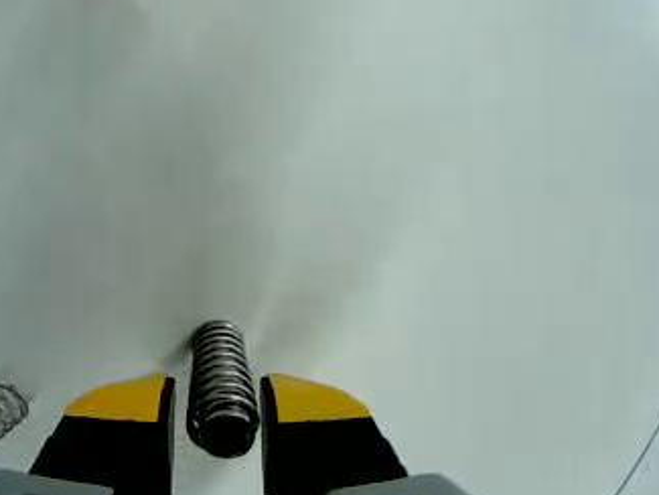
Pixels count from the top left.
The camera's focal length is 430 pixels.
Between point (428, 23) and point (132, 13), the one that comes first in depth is point (132, 13).
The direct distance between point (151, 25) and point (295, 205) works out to 8 centimetres.
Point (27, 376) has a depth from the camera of 12 centimetres.
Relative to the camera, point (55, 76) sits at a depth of 11 centimetres.
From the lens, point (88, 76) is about 11 centimetres away.
